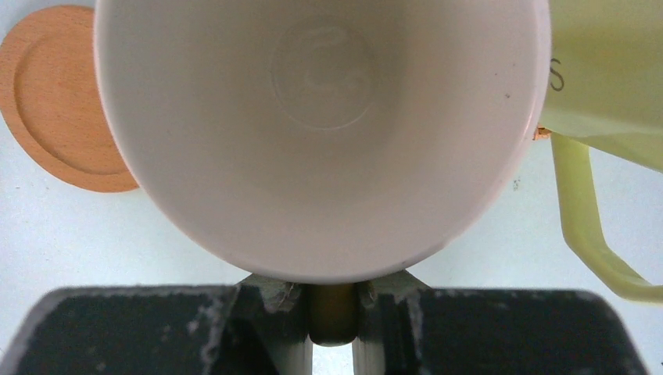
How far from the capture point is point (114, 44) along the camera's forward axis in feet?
0.215

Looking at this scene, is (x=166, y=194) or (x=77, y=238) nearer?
(x=166, y=194)

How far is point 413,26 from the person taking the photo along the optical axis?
0.308ft

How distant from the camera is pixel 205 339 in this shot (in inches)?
1.24

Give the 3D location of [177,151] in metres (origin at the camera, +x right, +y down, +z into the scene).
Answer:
(-0.036, -0.008, 0.077)

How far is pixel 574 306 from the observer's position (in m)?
0.033

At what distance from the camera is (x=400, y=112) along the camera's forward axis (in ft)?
0.349

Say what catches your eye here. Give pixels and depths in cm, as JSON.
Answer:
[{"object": "pale yellow-green cup", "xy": [611, 70], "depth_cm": 8.2}]

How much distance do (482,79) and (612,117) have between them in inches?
1.59

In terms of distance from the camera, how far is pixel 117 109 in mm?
68

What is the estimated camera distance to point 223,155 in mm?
88

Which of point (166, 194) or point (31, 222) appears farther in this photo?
point (31, 222)

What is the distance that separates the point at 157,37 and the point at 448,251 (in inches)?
7.08

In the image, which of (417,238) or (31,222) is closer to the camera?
(417,238)

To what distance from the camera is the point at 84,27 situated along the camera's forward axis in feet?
0.508

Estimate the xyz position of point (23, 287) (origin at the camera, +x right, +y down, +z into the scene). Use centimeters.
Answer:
(-19.0, 6.0, 20.4)
